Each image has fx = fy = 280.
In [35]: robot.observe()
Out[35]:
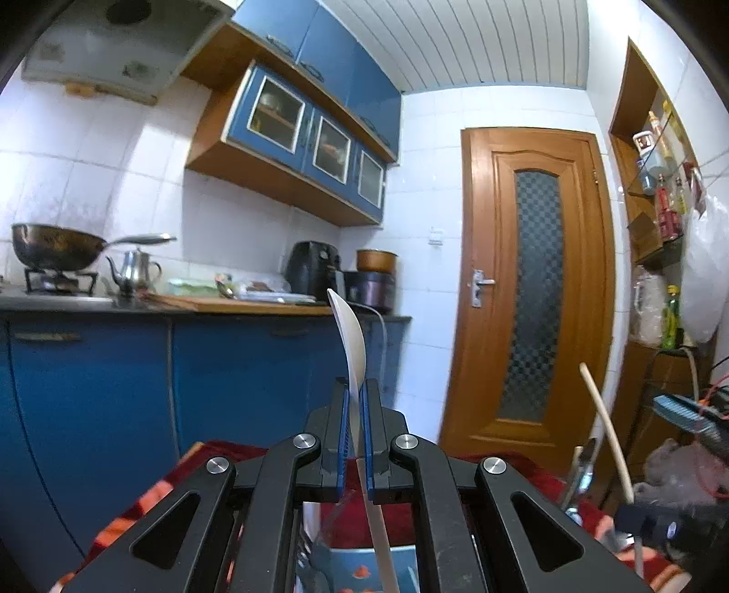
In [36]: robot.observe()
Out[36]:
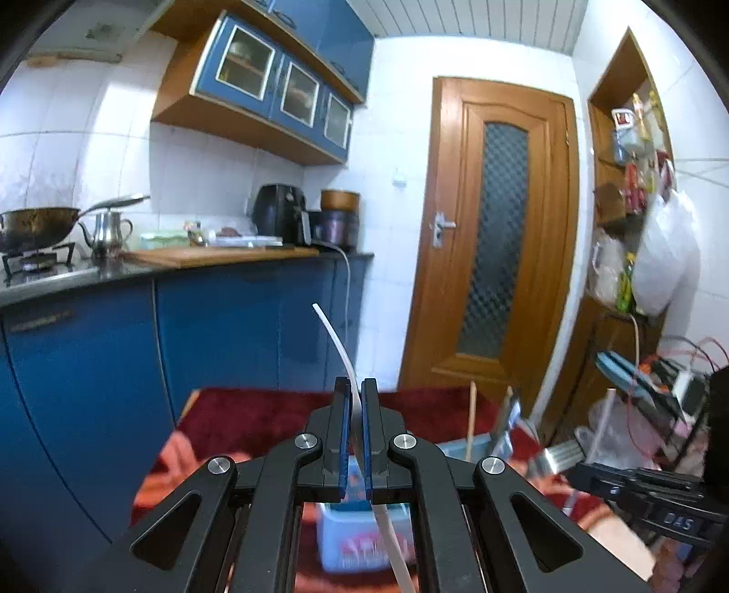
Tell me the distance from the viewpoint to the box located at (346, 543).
0.163 m
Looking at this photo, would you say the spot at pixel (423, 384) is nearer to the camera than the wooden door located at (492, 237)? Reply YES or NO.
NO
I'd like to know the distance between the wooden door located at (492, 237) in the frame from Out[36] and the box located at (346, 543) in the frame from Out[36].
1.434 m
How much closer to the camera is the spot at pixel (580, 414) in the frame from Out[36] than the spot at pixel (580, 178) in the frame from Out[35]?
0.427 m
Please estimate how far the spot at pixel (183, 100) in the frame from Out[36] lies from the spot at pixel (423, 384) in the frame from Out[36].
1.750 m
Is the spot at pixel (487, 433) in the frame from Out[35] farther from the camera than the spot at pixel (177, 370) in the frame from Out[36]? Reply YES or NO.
YES
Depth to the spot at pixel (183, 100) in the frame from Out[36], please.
0.581 m
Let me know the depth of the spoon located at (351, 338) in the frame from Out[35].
0.122 m
